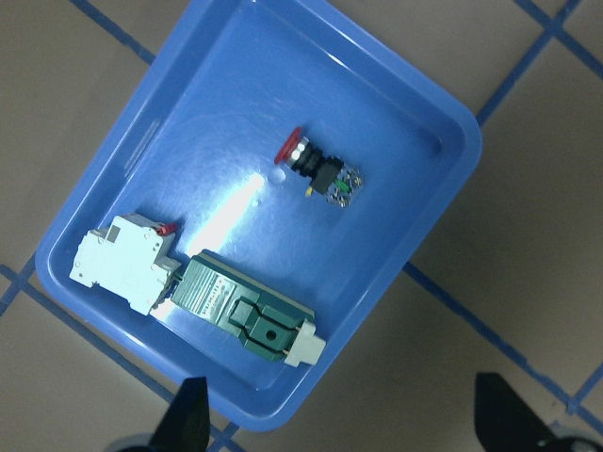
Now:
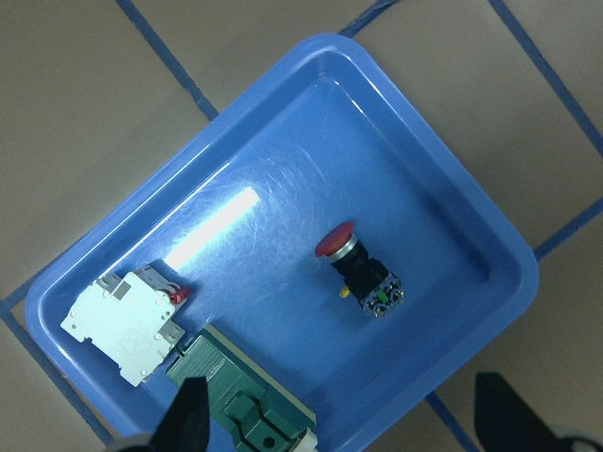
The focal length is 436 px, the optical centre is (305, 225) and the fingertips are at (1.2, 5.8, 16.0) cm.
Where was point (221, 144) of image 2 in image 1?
[167, 85]
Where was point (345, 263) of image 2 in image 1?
[301, 163]
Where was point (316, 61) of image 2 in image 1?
out of view
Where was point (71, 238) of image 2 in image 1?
[62, 206]
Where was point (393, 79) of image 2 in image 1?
out of view
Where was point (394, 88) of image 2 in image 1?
out of view
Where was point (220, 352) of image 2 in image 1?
[214, 271]
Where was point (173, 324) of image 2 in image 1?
[169, 258]
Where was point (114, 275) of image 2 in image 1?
[106, 226]
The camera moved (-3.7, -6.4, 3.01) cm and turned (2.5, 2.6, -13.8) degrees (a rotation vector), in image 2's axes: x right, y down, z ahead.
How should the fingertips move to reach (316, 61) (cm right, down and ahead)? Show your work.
In image 1: out of view, so can't triangulate
Estimated depth ≈ 30.5 cm
Right of the camera = (x - centre x) · depth / focal length = (316 - 305) · 30.5 / 436 = 0.8 cm
Down from the camera = (y - centre y) · depth / focal length = (61 - 225) · 30.5 / 436 = -11.5 cm
Offset = (right, down, depth) - fingertips = (0.8, -11.5, 30.5) - (1.2, 5.8, 16.0) = (-0.4, -17.3, 14.5) cm
Would the fingertips close on that exact spot? no
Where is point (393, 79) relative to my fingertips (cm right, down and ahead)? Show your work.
In image 1: out of view, so can't triangulate
Estimated depth ≈ 33.9 cm
Right of the camera = (x - centre x) · depth / focal length = (393 - 305) · 33.9 / 436 = 6.8 cm
Down from the camera = (y - centre y) · depth / focal length = (79 - 225) · 33.9 / 436 = -11.4 cm
Offset = (right, down, depth) - fingertips = (6.8, -11.4, 33.9) - (1.2, 5.8, 16.0) = (5.6, -17.2, 17.9) cm
Would the fingertips close on that exact spot? no
